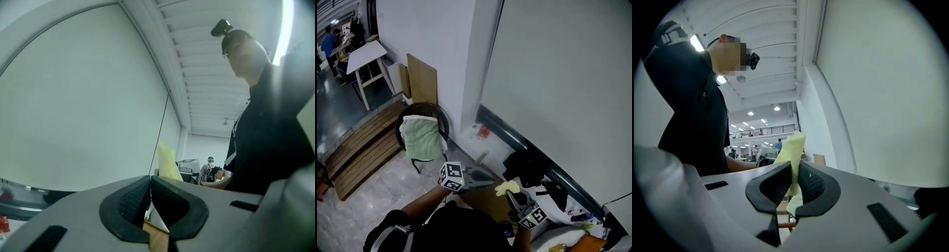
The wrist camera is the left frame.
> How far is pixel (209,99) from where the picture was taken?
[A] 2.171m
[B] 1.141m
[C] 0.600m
[A] 2.171m
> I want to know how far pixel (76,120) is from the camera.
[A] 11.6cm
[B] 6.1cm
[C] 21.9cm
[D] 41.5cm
[D] 41.5cm
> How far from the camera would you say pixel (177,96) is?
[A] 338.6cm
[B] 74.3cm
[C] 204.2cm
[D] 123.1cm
[C] 204.2cm
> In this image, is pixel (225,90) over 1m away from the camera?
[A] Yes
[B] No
[A] Yes
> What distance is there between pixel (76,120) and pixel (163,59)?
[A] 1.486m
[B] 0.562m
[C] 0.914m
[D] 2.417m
[A] 1.486m
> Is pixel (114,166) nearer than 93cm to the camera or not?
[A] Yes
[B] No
[A] Yes
